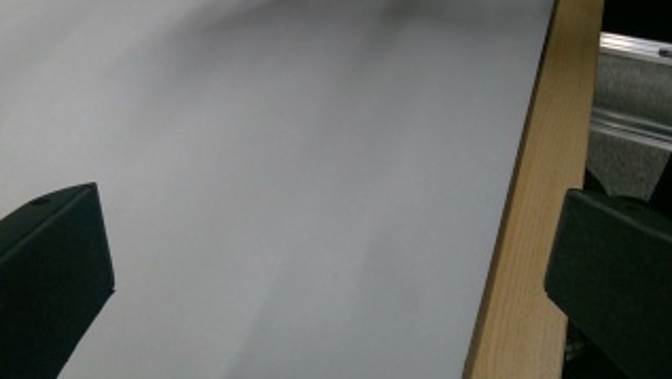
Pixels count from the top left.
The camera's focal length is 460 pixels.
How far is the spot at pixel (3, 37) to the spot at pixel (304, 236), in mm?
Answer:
225 mm.
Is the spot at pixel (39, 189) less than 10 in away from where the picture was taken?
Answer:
Yes.
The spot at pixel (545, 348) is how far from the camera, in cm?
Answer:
16.3 cm.
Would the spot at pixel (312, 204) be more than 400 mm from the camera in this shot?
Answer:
No.
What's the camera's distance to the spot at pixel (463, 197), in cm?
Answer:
19.0 cm.
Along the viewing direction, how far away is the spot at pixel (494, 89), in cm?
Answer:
23.8 cm.
